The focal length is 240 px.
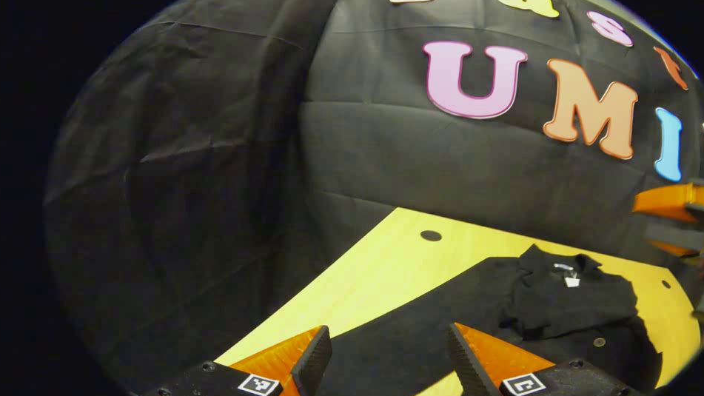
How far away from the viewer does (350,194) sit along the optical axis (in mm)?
801

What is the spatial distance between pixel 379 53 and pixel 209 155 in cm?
62.7

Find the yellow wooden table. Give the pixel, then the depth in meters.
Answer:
(376, 269), 0.367 meters

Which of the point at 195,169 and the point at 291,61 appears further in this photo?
the point at 291,61

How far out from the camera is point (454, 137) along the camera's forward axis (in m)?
0.61

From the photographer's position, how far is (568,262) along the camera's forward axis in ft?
1.18

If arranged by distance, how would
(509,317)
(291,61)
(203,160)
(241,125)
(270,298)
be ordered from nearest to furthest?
1. (509,317)
2. (203,160)
3. (241,125)
4. (291,61)
5. (270,298)

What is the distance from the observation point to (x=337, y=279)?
1.106ft

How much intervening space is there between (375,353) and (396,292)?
120mm

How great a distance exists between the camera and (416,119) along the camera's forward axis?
65.2 cm

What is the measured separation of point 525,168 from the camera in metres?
0.53

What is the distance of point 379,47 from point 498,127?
0.50m

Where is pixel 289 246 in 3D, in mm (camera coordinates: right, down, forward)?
(-241, 203, 852)

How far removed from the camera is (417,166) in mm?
680

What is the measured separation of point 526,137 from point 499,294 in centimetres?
50.9

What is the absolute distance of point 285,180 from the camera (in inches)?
31.62

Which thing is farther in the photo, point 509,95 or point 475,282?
point 509,95

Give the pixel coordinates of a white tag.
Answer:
(570, 282)

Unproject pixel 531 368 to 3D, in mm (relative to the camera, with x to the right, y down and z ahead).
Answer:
(74, 84, 52)
